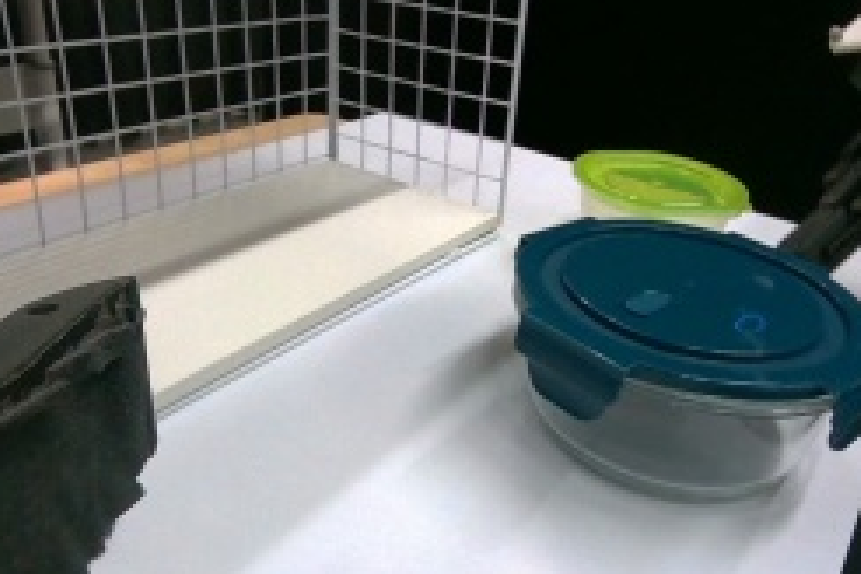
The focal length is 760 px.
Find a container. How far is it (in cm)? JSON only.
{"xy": [638, 187], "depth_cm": 45.7}
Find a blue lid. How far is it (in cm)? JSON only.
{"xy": [670, 306], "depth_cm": 30.0}
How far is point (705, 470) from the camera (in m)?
0.285
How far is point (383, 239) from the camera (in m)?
0.462
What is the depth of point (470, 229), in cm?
48.9
